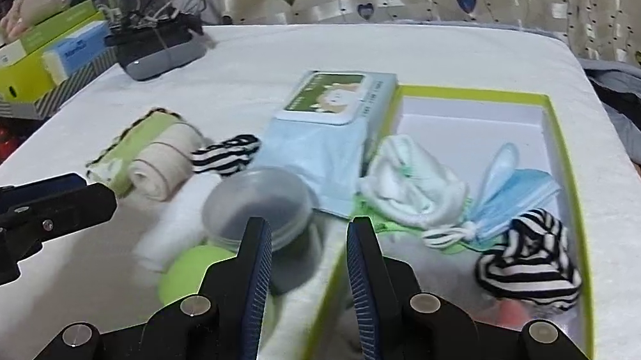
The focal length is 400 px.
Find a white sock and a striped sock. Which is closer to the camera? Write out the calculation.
White sock: at (410, 182), depth ~ 23.1 cm
Striped sock: at (532, 265), depth ~ 18.4 cm
Compare the depths: 18.4 < 23.1
Answer: striped sock
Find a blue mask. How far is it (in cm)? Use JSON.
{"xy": [512, 191], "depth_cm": 23.6}
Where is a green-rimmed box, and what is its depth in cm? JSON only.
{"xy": [569, 193], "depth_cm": 23.3}
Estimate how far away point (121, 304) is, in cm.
25.1
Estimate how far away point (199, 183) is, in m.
0.356
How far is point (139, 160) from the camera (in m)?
0.325
